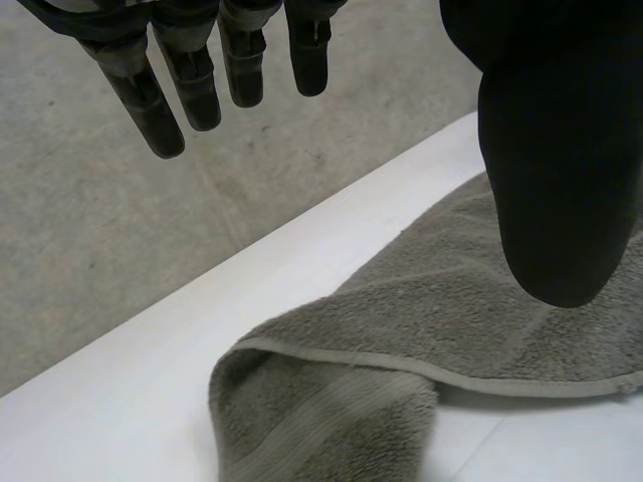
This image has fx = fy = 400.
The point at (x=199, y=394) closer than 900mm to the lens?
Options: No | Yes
Yes
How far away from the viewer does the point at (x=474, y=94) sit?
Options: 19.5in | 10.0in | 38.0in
38.0in
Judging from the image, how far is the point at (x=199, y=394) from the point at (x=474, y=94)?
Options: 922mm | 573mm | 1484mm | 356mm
922mm
